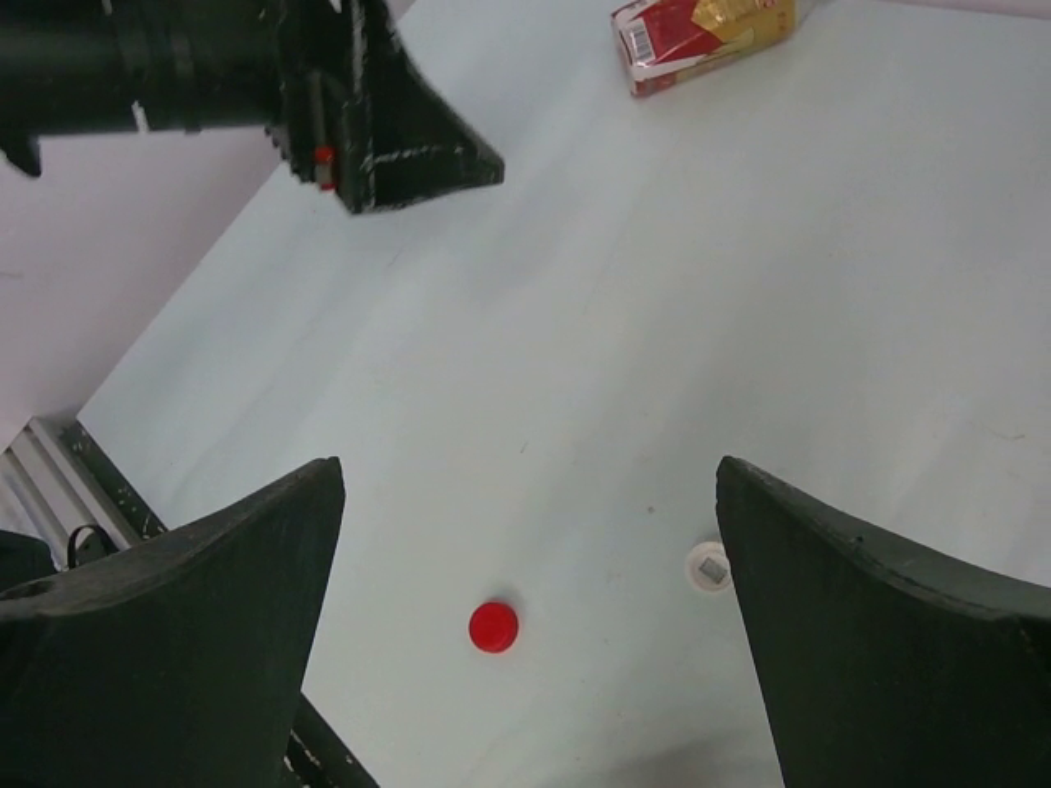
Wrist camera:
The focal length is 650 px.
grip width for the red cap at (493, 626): 1.3 inches
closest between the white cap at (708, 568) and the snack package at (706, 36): the white cap
